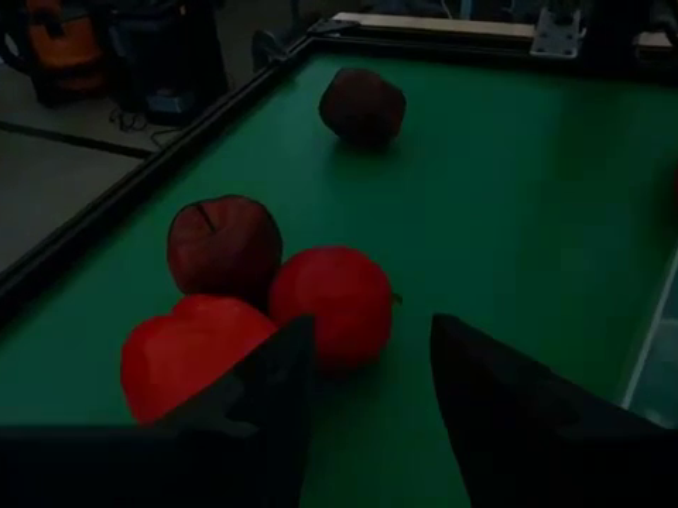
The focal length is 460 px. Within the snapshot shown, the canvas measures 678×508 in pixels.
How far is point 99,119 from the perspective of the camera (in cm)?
239.3

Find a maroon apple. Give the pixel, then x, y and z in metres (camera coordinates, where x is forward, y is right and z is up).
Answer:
[225,244], at (0.249, -0.062, 0.005)

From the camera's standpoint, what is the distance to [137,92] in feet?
7.427

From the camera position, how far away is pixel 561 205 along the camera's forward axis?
361 millimetres

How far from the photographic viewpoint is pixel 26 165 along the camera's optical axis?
2108 millimetres

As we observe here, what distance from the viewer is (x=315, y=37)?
2.087 ft

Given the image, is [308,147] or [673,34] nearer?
[308,147]

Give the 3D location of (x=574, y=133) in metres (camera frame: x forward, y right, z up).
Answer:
(0.438, 0.226, 0.116)

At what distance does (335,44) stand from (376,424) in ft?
1.761

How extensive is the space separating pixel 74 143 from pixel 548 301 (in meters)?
2.476

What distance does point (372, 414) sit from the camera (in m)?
0.244

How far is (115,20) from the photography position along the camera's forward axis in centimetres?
204.9

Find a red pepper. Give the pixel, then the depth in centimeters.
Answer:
[187,359], 19.6 centimeters

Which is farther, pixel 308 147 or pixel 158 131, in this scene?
pixel 158 131

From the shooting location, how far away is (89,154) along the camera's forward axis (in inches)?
84.06

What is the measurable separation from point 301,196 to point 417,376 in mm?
193

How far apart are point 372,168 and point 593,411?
0.368 meters

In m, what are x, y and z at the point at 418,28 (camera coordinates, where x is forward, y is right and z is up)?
(0.641, 0.112, 0.316)

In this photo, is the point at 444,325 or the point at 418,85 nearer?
the point at 444,325
